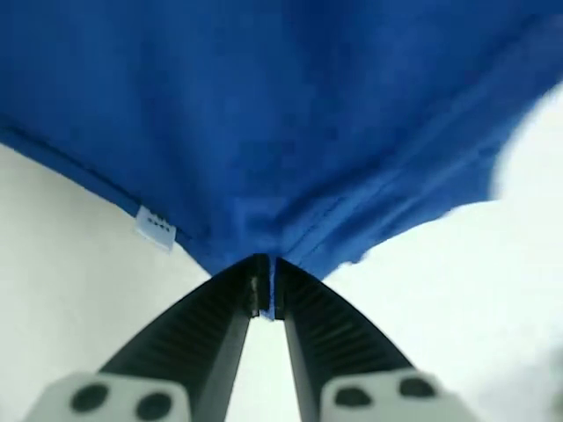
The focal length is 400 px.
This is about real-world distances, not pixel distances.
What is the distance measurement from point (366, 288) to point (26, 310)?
165 mm

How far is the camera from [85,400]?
0.071 meters

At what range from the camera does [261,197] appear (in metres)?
0.157

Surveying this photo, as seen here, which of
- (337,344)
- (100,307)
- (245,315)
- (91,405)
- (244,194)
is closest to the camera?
(91,405)

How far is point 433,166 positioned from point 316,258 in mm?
59

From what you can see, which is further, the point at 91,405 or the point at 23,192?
the point at 23,192

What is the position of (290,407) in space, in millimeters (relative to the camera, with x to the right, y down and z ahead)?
(0, 109, 221)

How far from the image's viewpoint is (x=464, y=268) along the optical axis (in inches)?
6.91

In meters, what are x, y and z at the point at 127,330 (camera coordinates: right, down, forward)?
(-0.081, 0.059, 0.199)

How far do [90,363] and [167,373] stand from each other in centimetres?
15.8

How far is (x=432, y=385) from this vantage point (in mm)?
76

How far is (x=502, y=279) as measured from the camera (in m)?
0.178

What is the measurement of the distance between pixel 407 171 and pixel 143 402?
11.6 cm

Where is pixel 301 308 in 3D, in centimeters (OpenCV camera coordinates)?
(0.3, 2.6, 10.6)

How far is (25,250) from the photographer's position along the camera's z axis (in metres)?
0.179

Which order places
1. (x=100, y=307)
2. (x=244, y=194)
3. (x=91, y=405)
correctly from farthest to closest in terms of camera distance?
1. (x=100, y=307)
2. (x=244, y=194)
3. (x=91, y=405)

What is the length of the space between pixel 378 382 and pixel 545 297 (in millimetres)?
145

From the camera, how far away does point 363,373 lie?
8.3 centimetres

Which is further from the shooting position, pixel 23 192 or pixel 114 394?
pixel 23 192

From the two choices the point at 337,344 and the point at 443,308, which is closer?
the point at 337,344

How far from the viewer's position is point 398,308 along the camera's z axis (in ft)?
0.614

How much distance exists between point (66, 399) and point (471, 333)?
0.178 metres

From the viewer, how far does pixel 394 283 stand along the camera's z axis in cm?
18.0
